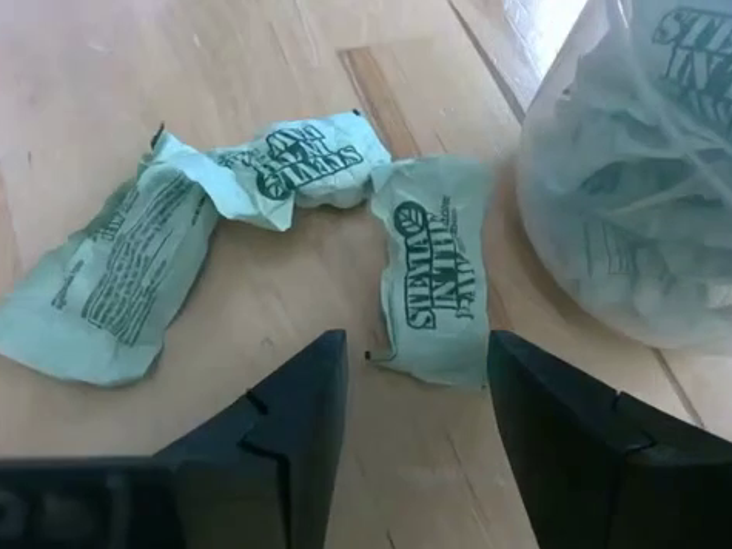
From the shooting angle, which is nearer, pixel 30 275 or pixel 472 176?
pixel 30 275

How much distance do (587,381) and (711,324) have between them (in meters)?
0.040

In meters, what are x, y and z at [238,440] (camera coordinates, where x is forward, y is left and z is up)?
(0.062, 0.016, -0.020)

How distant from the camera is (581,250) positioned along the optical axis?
0.356ft

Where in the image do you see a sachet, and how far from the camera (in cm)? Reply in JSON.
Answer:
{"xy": [438, 267], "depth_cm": 11.5}

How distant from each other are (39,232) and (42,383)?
0.107ft

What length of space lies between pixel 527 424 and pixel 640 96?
0.056 m

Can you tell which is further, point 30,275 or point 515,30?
point 515,30

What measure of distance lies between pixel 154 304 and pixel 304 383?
41 millimetres

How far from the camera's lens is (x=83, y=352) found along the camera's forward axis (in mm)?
98

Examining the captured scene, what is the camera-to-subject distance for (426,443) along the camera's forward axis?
0.350ft

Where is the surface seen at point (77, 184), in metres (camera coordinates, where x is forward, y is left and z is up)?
(0.114, 0.065, 0.020)

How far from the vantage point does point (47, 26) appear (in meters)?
0.128

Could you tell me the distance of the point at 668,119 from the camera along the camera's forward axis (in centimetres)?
7.2

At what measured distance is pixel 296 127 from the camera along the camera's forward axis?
0.124 m

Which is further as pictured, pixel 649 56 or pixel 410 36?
pixel 410 36

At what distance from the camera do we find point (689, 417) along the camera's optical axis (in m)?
0.120

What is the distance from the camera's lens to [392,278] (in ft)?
0.374
